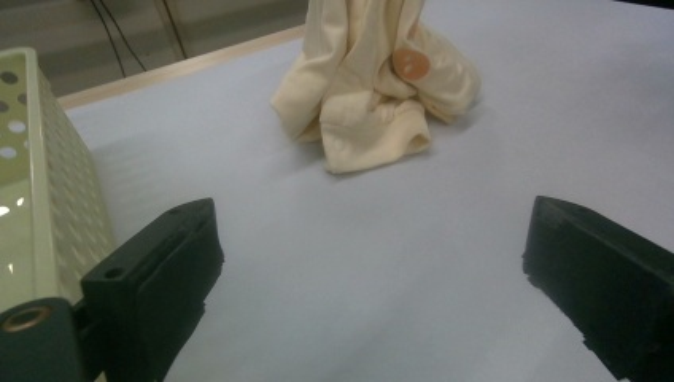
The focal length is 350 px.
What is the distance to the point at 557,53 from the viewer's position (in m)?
0.362

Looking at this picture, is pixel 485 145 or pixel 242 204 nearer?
pixel 242 204

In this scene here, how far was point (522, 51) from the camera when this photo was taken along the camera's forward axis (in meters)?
0.372

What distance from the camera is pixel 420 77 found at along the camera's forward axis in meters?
0.251

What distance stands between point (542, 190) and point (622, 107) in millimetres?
139

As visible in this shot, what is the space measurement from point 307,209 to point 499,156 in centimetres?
14.2

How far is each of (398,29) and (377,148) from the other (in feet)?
0.279

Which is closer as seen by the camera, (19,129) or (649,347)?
(649,347)

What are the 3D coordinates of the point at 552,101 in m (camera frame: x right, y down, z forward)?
(0.186, -0.078, 0.296)

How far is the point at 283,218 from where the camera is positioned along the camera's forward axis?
21.6 centimetres

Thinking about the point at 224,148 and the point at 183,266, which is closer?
the point at 183,266

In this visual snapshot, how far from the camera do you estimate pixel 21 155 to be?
252 mm

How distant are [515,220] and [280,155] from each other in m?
0.167

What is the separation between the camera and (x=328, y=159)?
0.785 ft

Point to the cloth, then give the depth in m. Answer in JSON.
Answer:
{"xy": [374, 96], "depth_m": 0.257}

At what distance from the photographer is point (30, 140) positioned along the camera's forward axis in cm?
14.4

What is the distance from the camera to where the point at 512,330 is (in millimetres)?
156

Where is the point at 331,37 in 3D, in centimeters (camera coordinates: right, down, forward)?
(-0.4, -10.0, 22.5)
